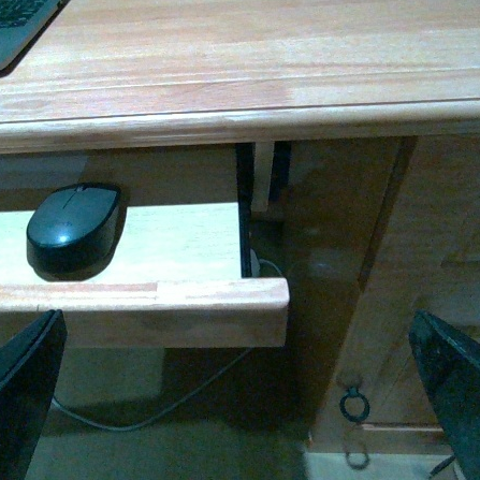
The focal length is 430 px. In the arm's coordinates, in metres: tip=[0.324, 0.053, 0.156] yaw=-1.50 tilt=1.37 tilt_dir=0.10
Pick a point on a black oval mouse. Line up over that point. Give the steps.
Black oval mouse: pixel (71, 228)
Going straight down, the gripper lands at: (240, 425)
Gap right in the image ≈ -0.102 m
Gap up in the image ≈ 0.150 m
Image right, in the arm's axes = (cos(yaw), sin(yaw)) = (cos(-1.50), sin(-1.50)) = (0.071, -0.997)
Image up, in the arm's axes = (-sin(yaw), cos(yaw)) = (0.997, 0.071)
Move = gap right × image right + gap up × image up = -0.102 × (0.071, -0.997) + 0.150 × (0.997, 0.071) = (0.142, 0.112) m
New position = tip + move = (0.324, 0.053) + (0.142, 0.112) = (0.466, 0.165) m
Length of the move = √(0.142² + 0.112²) = 0.181 m
Already lined up (within 0.02 m)? 0.181 ≥ 0.02, so no
